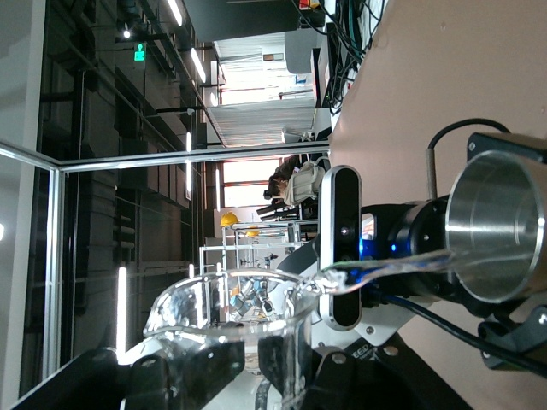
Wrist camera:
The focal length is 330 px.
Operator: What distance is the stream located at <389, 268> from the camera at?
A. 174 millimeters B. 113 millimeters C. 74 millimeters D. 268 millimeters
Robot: A. 174 millimeters
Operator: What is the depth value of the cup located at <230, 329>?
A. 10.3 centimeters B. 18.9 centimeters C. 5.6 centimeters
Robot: A. 10.3 centimeters
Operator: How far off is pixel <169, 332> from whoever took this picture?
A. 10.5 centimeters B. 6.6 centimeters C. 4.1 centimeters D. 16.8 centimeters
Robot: A. 10.5 centimeters
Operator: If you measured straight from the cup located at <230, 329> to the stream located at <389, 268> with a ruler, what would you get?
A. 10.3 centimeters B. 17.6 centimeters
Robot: A. 10.3 centimeters
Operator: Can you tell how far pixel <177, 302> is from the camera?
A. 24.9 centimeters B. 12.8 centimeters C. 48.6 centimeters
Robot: B. 12.8 centimeters
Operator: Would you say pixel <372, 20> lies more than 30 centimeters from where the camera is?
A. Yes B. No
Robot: A. Yes
